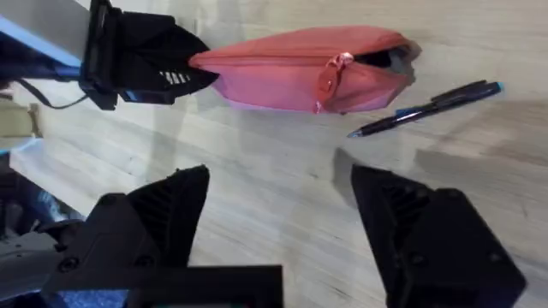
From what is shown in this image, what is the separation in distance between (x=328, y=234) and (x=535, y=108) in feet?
0.776

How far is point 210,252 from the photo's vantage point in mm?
475

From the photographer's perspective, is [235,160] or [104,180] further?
[104,180]

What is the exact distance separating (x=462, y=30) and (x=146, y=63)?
0.306 m

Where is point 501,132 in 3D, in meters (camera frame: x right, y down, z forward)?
(0.201, -0.016, 0.282)

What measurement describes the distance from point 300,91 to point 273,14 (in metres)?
0.148

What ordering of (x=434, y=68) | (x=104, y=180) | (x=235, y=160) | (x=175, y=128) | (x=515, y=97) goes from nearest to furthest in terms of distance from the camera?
1. (x=515, y=97)
2. (x=434, y=68)
3. (x=235, y=160)
4. (x=175, y=128)
5. (x=104, y=180)

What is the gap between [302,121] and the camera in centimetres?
38.1

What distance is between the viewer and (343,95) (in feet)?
0.950

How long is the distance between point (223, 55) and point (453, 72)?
0.224 meters

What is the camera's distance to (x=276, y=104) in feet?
1.116

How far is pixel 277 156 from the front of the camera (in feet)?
1.318

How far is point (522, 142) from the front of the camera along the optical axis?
274mm

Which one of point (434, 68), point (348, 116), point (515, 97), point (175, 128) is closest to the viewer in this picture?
point (515, 97)

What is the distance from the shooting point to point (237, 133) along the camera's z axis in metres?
0.432

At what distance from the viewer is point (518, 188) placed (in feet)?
0.913

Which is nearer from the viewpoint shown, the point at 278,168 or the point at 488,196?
the point at 488,196

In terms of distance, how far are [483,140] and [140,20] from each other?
0.358 m

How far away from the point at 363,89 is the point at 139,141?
40.9 centimetres

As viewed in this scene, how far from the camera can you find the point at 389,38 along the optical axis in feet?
0.865

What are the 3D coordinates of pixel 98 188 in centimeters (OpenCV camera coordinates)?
(-35.2, 7.6, 61.2)

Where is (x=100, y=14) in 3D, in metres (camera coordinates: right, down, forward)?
(-0.173, -0.133, 0.306)

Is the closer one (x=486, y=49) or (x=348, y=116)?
(x=486, y=49)
